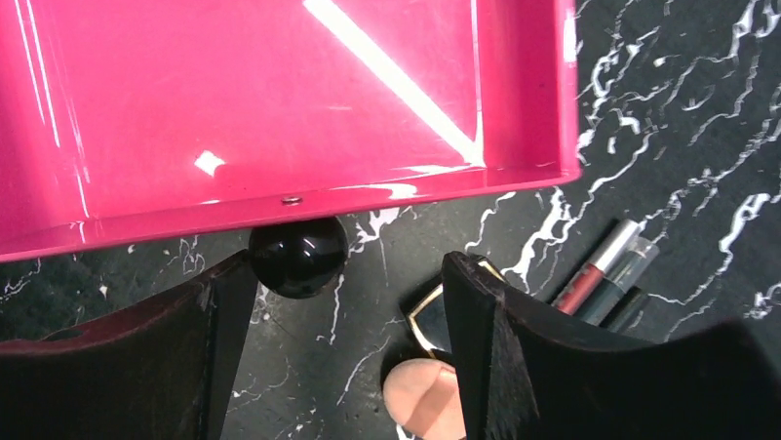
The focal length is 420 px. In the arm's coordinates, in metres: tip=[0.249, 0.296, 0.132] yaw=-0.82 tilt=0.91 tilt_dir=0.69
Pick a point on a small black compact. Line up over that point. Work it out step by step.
Small black compact: pixel (430, 321)
Spot straight below the gripper: (347, 260)
Offset right in the image ≈ 0.058 m
Offset up in the image ≈ -0.050 m
Image right, in the arm's axes = (cos(yaw), sin(yaw)) = (cos(-0.82), sin(-0.82)) = (0.682, -0.731)
Image up, in the arm's axes = (-sin(yaw), cos(yaw)) = (0.731, 0.682)
Move = offset right × image right + offset up × image up = 0.058 × (0.682, -0.731) + (-0.050) × (0.731, 0.682) = (0.003, -0.076) m
New position = tip + move = (0.249, 0.296) + (0.003, -0.076) = (0.252, 0.220) m
Distance to move = √(0.003² + (-0.076)²) = 0.076 m
Lined up to begin with (within 0.02 m)? 0.076 ≥ 0.02, so no
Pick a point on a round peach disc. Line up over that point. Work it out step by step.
Round peach disc: pixel (421, 403)
Spot straight below the gripper: (347, 260)
Offset right in the image ≈ 0.048 m
Offset up in the image ≈ -0.094 m
Image right, in the arm's axes = (cos(yaw), sin(yaw)) = (cos(-0.82), sin(-0.82)) = (0.682, -0.731)
Image up, in the arm's axes = (-sin(yaw), cos(yaw)) = (0.731, 0.682)
Move = offset right × image right + offset up × image up = 0.048 × (0.682, -0.731) + (-0.094) × (0.731, 0.682) = (-0.036, -0.099) m
New position = tip + move = (0.249, 0.296) + (-0.036, -0.099) = (0.213, 0.197) m
Distance to move = √((-0.036)² + (-0.099)²) = 0.105 m
Lined up to begin with (within 0.02 m)? 0.105 ≥ 0.02, so no
